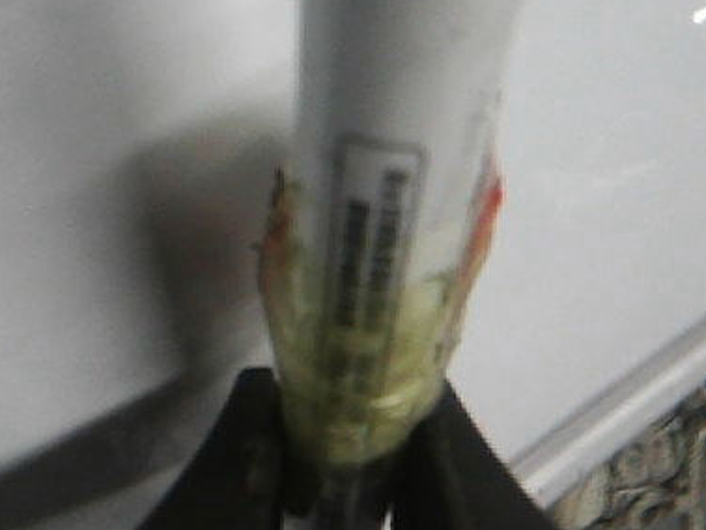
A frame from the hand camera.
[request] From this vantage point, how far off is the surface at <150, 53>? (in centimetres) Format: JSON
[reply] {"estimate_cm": 8.9}
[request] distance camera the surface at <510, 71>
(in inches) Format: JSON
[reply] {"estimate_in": 5.0}
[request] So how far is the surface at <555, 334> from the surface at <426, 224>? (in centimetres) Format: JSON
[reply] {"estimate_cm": 12.0}
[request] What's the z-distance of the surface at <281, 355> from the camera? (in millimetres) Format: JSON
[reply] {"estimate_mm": 89}
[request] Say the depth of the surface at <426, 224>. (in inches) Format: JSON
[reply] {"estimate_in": 2.7}
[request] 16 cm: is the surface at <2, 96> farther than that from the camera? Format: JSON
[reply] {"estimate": false}
